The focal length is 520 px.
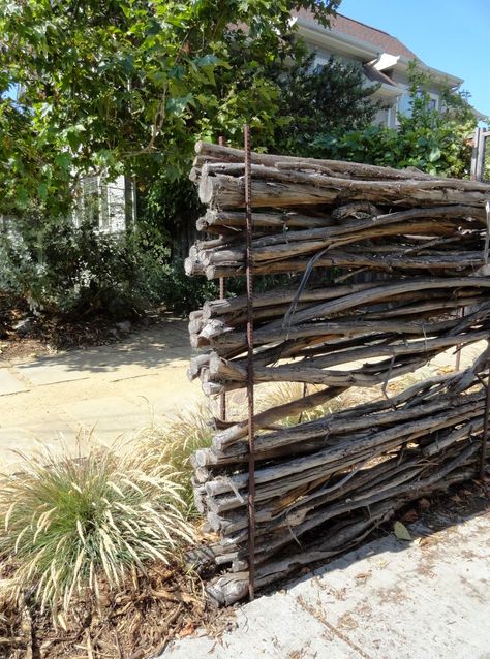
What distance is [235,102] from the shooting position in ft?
21.5

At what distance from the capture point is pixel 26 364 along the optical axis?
6.16 metres

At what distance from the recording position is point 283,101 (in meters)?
9.13

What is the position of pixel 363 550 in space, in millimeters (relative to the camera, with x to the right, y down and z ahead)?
(587, 1094, 2582)

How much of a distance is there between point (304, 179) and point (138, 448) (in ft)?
5.72

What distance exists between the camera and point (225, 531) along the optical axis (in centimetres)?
216

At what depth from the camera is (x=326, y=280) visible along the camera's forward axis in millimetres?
2484

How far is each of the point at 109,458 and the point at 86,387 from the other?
2616 millimetres

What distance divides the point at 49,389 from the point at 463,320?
389 cm

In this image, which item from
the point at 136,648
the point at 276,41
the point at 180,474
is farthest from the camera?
the point at 276,41

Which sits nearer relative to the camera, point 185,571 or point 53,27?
point 185,571

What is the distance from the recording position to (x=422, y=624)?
6.86 feet

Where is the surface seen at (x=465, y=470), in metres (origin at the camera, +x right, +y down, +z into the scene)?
(1.36, 0.87, 3.22)

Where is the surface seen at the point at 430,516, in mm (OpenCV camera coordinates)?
(1041, 1053, 2924)

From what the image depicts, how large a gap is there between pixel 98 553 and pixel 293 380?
113 centimetres

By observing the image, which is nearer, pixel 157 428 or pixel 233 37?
pixel 157 428

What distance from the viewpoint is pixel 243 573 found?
2.25 m

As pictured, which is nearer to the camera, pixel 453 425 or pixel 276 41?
pixel 453 425

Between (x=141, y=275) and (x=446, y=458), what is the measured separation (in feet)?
19.3

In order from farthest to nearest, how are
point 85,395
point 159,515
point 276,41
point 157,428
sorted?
1. point 276,41
2. point 85,395
3. point 157,428
4. point 159,515

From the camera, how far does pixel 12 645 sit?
194 cm

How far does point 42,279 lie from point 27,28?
2.95 meters

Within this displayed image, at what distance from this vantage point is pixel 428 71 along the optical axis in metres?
16.3
